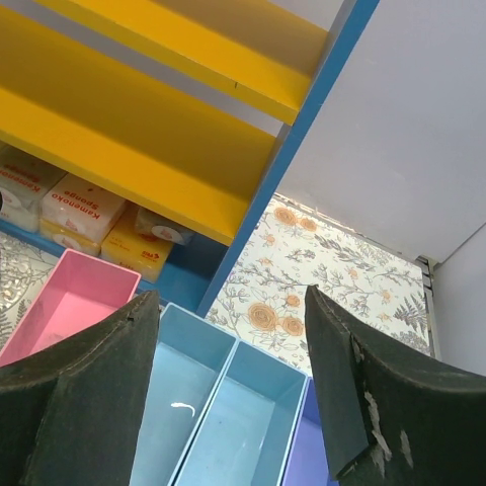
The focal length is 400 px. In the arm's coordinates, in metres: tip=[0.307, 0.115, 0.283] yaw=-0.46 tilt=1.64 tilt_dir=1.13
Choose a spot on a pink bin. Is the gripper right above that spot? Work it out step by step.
Pink bin: at (87, 288)
Spot straight below the gripper: (132, 478)
Gap right in the picture ≈ -0.079 m
Gap up in the picture ≈ 0.161 m
Picture right, in the arm's axes = (cos(yaw), sin(yaw)) = (cos(-0.46), sin(-0.46)) = (0.896, -0.444)
Picture up, in the arm's axes = (-sin(yaw), cos(yaw)) = (0.444, 0.896)
Move = gap right · picture right + gap up · picture up = -0.079 · (0.896, -0.444) + 0.161 · (0.444, 0.896) = (0.001, 0.179) m
Goal = tip + move = (0.307, 0.115) + (0.001, 0.179) = (0.308, 0.294) m
Length of the move = √(0.001² + 0.179²) = 0.179 m
Lined up (within 0.02 m)? 0.179 ≥ 0.02, so no
